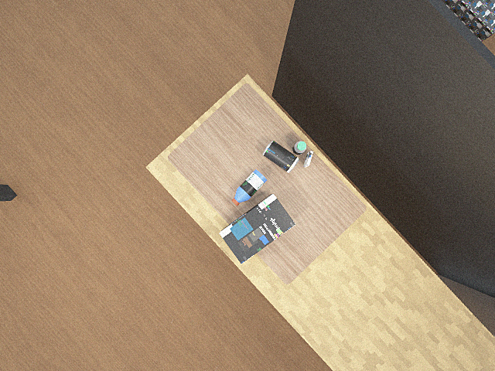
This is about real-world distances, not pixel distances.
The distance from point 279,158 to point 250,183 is 136 millimetres.
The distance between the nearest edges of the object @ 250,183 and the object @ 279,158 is 57 millimetres.
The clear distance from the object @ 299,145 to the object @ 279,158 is 9 millimetres.
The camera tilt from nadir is 2°.
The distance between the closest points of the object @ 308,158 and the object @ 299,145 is 17 millimetres.
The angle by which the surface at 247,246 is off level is 0°.
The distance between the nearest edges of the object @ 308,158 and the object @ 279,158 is 26 millimetres.
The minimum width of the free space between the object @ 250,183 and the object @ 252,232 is 33 millimetres.
